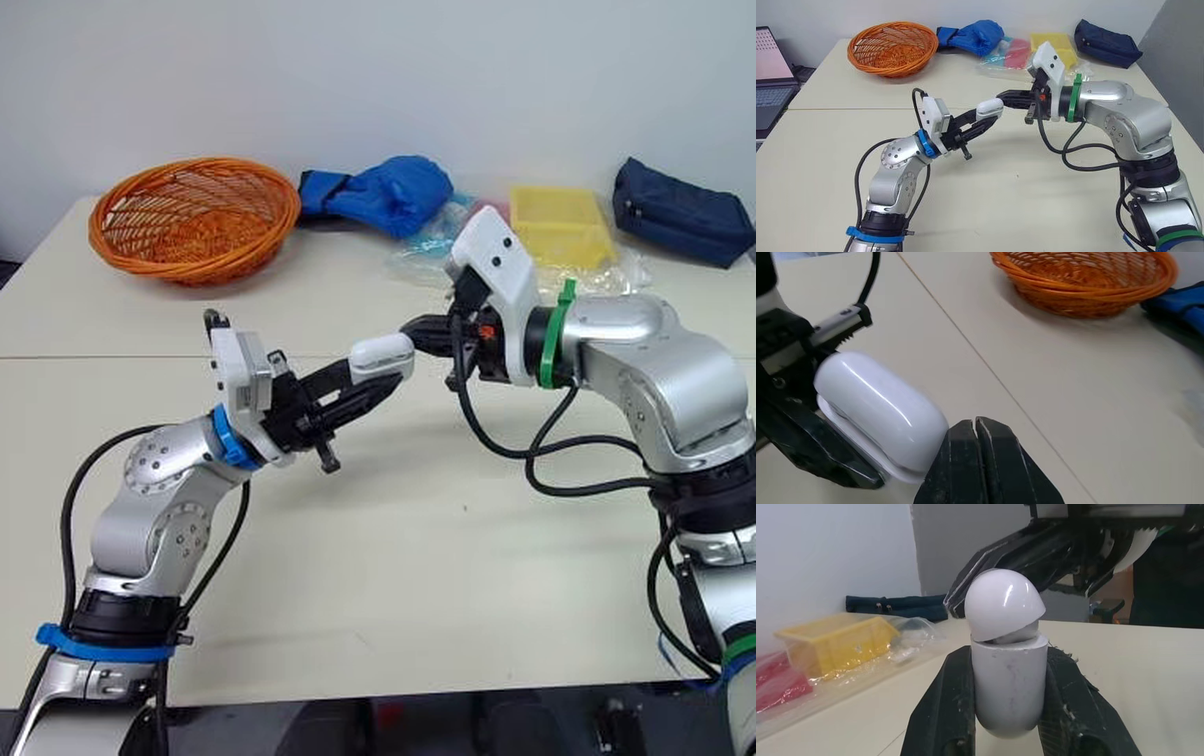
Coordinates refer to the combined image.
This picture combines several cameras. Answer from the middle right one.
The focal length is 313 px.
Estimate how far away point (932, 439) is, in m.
0.089
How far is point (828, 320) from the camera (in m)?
0.158
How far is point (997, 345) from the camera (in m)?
0.420
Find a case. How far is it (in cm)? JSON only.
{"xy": [880, 409], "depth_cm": 9.4}
